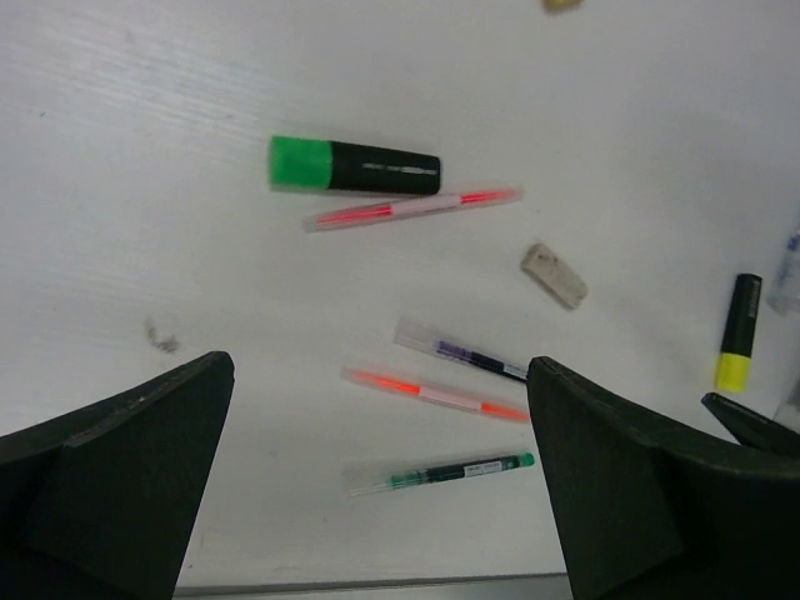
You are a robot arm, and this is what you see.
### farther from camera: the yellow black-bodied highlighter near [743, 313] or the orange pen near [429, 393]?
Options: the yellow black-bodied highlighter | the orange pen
the yellow black-bodied highlighter

